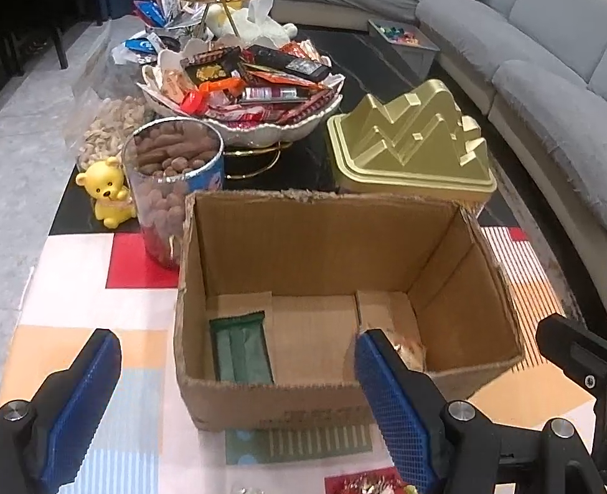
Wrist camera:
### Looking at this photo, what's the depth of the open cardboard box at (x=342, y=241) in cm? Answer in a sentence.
In camera coordinates, the open cardboard box at (x=342, y=241) has a depth of 33.3 cm.

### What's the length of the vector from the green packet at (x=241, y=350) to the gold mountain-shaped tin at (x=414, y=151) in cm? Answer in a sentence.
Between the green packet at (x=241, y=350) and the gold mountain-shaped tin at (x=414, y=151), the distance is 26.8 cm.

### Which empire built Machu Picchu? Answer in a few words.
The Inca Empire

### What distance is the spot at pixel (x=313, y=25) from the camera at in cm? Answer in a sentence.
Measured from the camera, the spot at pixel (x=313, y=25) is 166.6 cm away.

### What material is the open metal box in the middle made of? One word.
Cardboard

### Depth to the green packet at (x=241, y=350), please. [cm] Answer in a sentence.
The distance from the camera to the green packet at (x=241, y=350) is 33.7 cm.

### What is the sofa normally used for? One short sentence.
It is used for sitting or relaxing on.

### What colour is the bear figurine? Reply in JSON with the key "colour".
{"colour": "yellow"}

